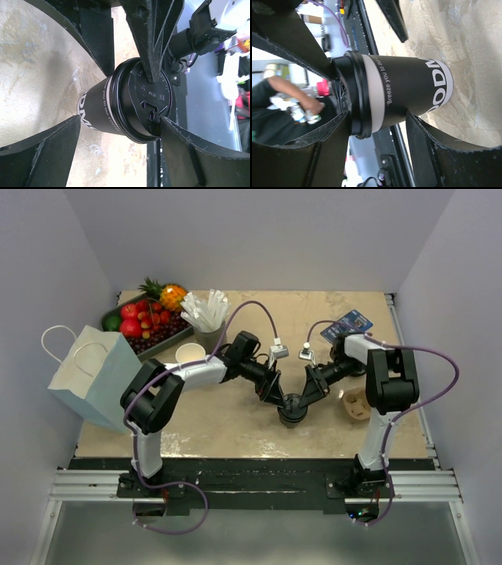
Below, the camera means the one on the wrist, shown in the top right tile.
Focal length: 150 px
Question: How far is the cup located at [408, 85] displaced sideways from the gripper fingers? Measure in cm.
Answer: Roughly 2.7cm to the right for the cup located at [408, 85].

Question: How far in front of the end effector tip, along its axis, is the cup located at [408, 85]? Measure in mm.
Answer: Estimated 12mm.

